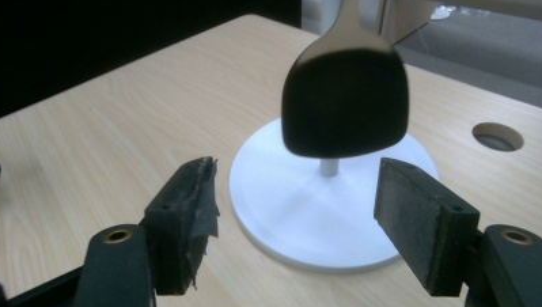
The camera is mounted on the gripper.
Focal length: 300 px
For this image, determine the depth of the spoon bowl @ <347, 97>. In inches, please. Number only.

7.0

The point at <342, 232> is less than 5 in from camera, true? Yes or no?

no

Based on this photo, what's the distance between the point at <444, 10> and the spoon bowl @ <347, 97> (inches)? Number only.

95.7

Guess how far the point at <523, 40> is from the lens. In inches, please. Number only.

69.4

Range to the point at <518, 60> (inches)? Number only.

63.8

